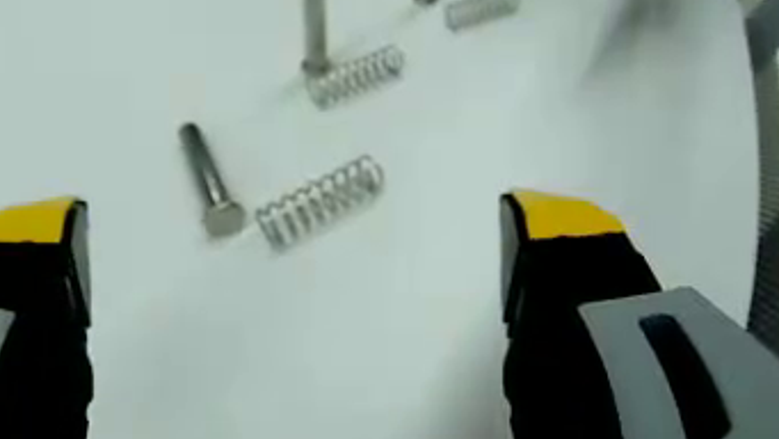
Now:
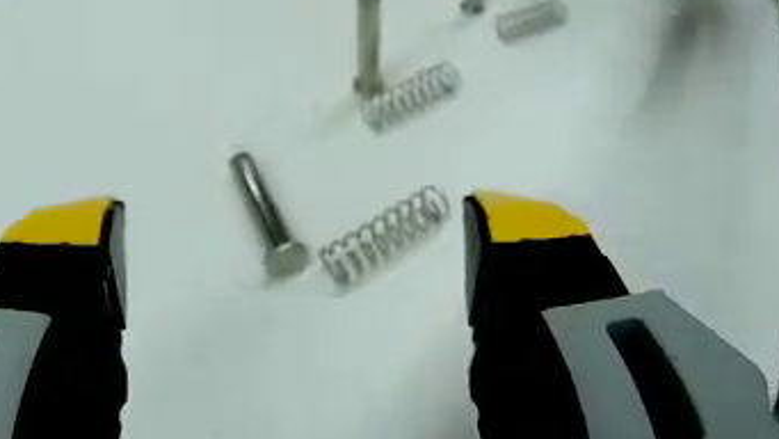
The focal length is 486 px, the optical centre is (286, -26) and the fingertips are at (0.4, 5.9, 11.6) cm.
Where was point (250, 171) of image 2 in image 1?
[196, 139]
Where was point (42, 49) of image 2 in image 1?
[16, 34]
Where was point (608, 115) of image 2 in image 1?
[557, 98]
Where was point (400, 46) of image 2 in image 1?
[348, 30]
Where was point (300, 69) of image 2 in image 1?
[253, 54]
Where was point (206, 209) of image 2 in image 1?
[159, 183]
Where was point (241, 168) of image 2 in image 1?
[187, 137]
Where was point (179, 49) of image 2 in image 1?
[142, 34]
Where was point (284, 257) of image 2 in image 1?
[221, 215]
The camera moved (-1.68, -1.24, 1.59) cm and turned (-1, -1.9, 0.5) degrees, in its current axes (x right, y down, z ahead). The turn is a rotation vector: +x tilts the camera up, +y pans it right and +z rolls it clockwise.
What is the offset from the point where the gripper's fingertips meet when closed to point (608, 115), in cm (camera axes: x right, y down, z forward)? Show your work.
In image 1: (557, 98)
Lens distortion: too large to triangulate
Depth ≈ 20.1 cm
Right of the camera ≈ 16.5 cm
Down from the camera ≈ 7.2 cm
From the fingertips = (right, down, depth) − fingertips = (16.5, 7.2, 20.1) − (0.4, 5.9, 11.6) = (16.1, 1.3, 8.5) cm
Between the fingers? no
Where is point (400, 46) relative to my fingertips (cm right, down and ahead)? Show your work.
In image 1: (348, 30)
Lens distortion: small
Corrected for the turn = (348, 30) rotated by (1, 1.9, -0.5) degrees = (365, 21)
Shift in x = 365 − 400 = -35 px
Pixels from centre = 365 − 286 = 79 px
Depth = (focal length × move right − pixels from centre × move ahead) / shift = (486 × (-1.68) − 79 × 1.59) / (-35) = (-816.48 − 125.61) / (-35) = -942.09 / (-35) = 26.9 cm
Right of the camera ≈ 6.5 cm
Down from the camera ≈ 4.1 cm
From the fingertips = (right, down, depth) − fingertips = (6.5, 4.1, 26.9) − (0.4, 5.9, 11.6) = (6.1, -1.8, 15.3) cm
Between the fingers? no
